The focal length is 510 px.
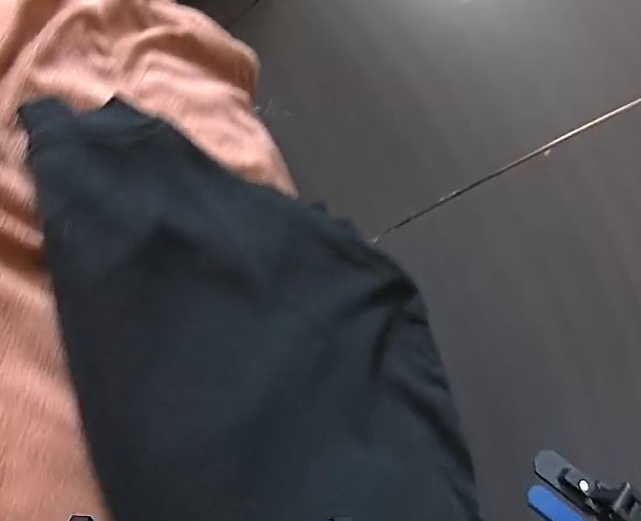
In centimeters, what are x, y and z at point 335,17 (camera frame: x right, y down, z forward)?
(6.4, -59.9, 116.3)

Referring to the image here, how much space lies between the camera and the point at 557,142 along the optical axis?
0.961 meters

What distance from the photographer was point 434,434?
0.316 meters

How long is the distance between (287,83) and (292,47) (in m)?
0.100

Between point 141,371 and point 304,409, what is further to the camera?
point 304,409

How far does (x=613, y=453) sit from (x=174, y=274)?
1069 mm

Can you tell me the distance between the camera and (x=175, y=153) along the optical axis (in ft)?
0.846

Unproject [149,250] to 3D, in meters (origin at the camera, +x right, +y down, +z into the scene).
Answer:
(-0.070, -0.005, 0.206)

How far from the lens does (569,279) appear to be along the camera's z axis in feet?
3.168

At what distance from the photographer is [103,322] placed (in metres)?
0.176

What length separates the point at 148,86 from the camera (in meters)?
0.301

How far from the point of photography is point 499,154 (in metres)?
1.019

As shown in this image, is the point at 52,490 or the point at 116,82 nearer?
the point at 52,490

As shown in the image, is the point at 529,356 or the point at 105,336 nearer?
the point at 105,336

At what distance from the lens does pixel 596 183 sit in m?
0.926

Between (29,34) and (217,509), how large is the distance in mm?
268

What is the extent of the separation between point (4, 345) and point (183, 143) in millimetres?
153

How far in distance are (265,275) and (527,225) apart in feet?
2.888

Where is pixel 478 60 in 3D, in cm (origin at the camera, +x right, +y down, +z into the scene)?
(35.3, -44.3, 101.7)

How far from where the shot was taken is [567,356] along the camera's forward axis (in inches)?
38.37

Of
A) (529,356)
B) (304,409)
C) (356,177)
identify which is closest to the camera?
(304,409)

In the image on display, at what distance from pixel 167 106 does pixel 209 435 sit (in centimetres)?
21.4

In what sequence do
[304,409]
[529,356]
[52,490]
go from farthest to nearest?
[529,356] → [304,409] → [52,490]
